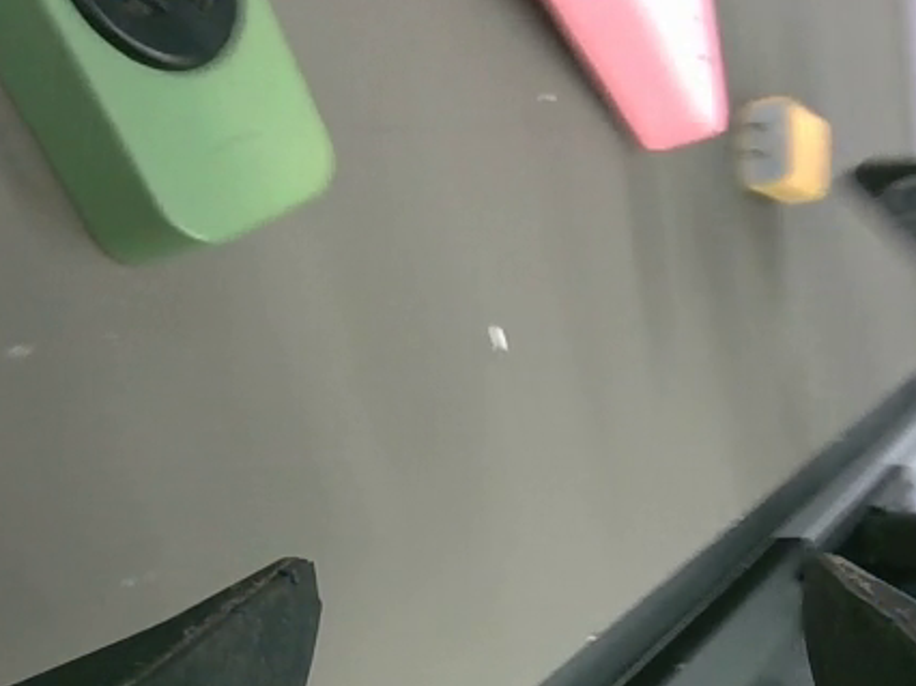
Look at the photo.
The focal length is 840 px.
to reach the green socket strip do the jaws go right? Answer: no
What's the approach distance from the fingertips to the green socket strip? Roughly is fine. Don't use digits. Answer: seven centimetres
